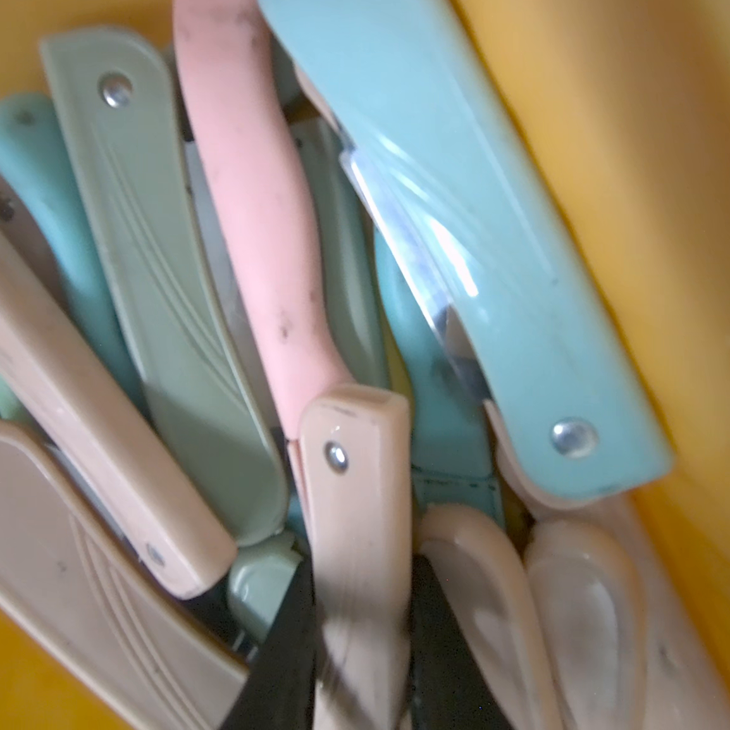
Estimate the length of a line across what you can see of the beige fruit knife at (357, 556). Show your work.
Actual size ≈ 1.8 cm
Edges: (311, 558), (411, 555)
Size in the image = √((411 − 311)² + (558 − 555)²) = 100 px
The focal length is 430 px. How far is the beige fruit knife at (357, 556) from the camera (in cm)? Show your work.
Distance = focal length × actual size / size in the image = 430 × 1.8 / 100 = 7.7 cm
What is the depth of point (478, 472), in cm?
9.4
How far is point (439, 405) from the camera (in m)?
0.092
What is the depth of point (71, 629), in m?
0.083
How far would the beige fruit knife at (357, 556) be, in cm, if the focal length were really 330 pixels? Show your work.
Distance = focal length × actual size / size in the image = 330 × 1.8 / 100 = 5.9 cm
